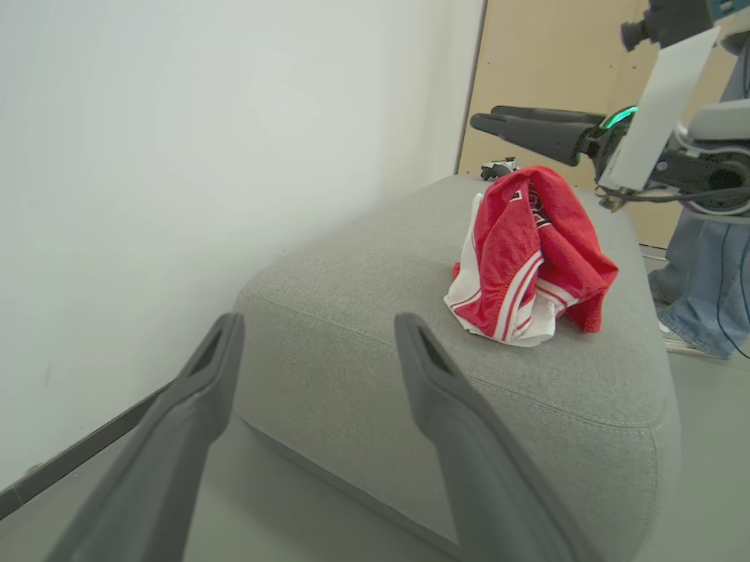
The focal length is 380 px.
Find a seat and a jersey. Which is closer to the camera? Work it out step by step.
Seat: pixel (373, 312), depth ≈ 49.1 cm
Jersey: pixel (530, 257), depth ≈ 40.4 cm
Depths: 40.4 < 49.1
Closer to the camera: jersey
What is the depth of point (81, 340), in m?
0.641
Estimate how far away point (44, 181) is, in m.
0.533
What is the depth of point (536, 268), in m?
0.408
